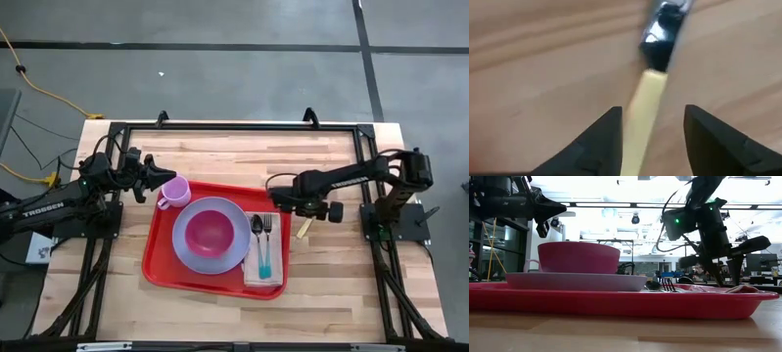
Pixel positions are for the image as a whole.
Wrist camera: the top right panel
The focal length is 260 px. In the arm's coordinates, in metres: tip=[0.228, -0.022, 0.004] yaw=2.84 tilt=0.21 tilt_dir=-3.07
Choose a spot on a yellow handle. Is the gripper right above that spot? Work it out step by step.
Yellow handle: pixel (644, 100)
Spot straight below the gripper: (646, 106)
Offset right in the image ≈ -0.001 m
Offset up in the image ≈ 0.003 m
Image right, in the arm's axes = (cos(yaw), sin(yaw)) = (cos(2.84), sin(2.84)) = (-0.955, 0.297)
Image up, in the arm's axes = (-sin(yaw), cos(yaw)) = (-0.297, -0.955)
Move = offset right × image right + offset up × image up = -0.001 × (-0.955, 0.297) + 0.003 × (-0.297, -0.955) = (0.000, -0.003) m
New position = tip + move = (0.228, -0.022) + (0.000, -0.003) = (0.228, -0.025) m
Distance to move = √(0.000² + (-0.003)²) = 0.003 m
Lined up (within 0.02 m)? 0.003 < 0.02, so yes
